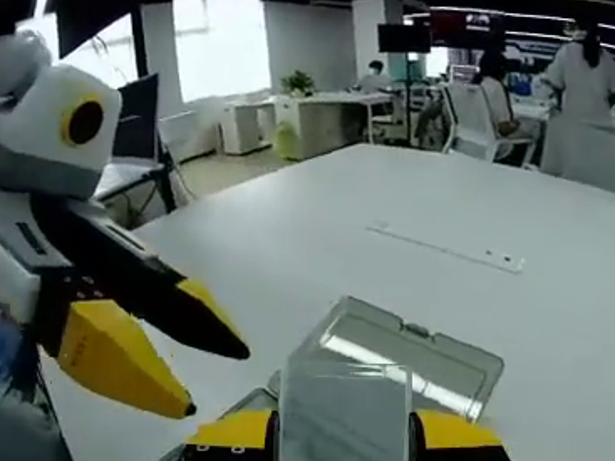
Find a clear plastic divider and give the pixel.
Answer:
[346, 426]

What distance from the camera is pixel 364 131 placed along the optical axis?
14.405 ft

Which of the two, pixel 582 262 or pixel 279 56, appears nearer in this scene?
pixel 582 262

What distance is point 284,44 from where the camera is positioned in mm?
5307

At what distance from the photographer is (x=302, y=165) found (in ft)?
3.64

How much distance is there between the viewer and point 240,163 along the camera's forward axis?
4366 mm

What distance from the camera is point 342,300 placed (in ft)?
1.09

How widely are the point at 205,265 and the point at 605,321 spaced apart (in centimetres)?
61.4

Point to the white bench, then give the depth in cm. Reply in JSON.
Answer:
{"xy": [572, 302], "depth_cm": 37.2}

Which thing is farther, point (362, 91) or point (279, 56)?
point (279, 56)

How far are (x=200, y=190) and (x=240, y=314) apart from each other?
3264mm

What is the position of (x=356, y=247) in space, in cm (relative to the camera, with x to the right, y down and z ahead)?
(8.1, 2.8, 58.1)

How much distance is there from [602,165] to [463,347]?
3.158 ft

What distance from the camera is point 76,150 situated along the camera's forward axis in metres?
0.15

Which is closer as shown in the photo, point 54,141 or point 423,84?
point 54,141

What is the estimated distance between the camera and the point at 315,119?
403.1cm

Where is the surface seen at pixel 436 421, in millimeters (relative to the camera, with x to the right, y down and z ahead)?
(39, 58, 91)

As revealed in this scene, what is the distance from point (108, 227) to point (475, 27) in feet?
9.92

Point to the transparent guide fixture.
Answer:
[414,359]

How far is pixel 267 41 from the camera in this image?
16.780 feet
